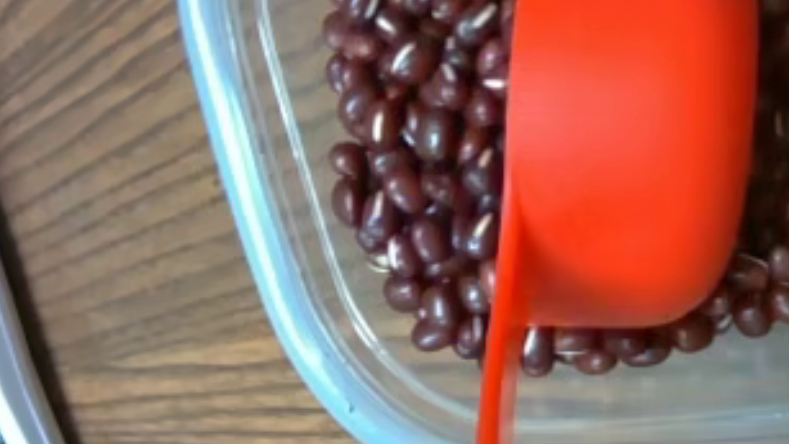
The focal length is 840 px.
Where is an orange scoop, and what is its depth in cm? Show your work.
Pixel: (633, 39)
Edge pixels: (501, 219), (734, 240)
Size in pixels = √((734 − 501)² + (240 − 219)²) = 234 px
True size ≈ 3.1 cm
Depth = focal length × true size / size in pixels = 840 × 3.1 / 234 = 11.1 cm
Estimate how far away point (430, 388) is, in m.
0.133
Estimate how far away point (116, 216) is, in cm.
25.4
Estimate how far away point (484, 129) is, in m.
0.133
